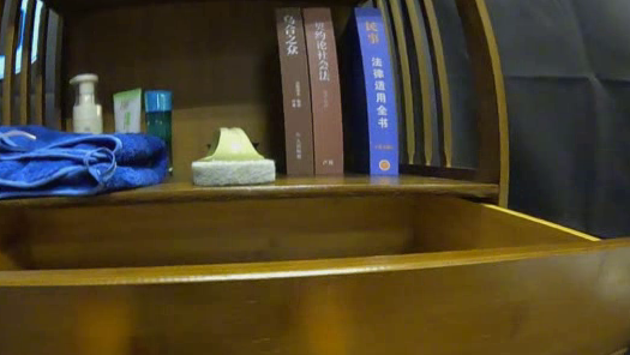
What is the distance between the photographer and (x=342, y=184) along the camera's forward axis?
325mm

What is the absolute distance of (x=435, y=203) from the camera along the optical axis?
1.443ft

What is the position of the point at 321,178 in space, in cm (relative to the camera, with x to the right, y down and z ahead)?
(0.7, 0.0, 41.2)

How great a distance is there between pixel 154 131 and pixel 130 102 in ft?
0.221

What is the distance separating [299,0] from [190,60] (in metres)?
0.244

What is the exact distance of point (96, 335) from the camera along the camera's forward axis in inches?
4.09

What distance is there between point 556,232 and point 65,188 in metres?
0.390

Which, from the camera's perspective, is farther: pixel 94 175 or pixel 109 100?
pixel 109 100

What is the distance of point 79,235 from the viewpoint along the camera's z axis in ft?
1.237

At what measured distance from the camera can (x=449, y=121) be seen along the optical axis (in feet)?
1.506

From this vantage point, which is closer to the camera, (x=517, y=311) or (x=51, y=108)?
(x=517, y=311)

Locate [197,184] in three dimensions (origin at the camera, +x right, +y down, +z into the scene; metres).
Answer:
(-0.100, 0.005, 0.328)

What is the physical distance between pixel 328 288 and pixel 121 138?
27.2 cm

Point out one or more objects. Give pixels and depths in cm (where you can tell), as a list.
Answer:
- booth wall (622,82)
- countertop (285,188): 31.0 cm
- drawer (225,334): 11.5 cm

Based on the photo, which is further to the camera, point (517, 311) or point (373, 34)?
point (373, 34)

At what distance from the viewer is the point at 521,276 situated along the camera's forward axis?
145 mm

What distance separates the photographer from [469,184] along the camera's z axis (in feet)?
1.201

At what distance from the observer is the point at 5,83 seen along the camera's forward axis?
373 mm
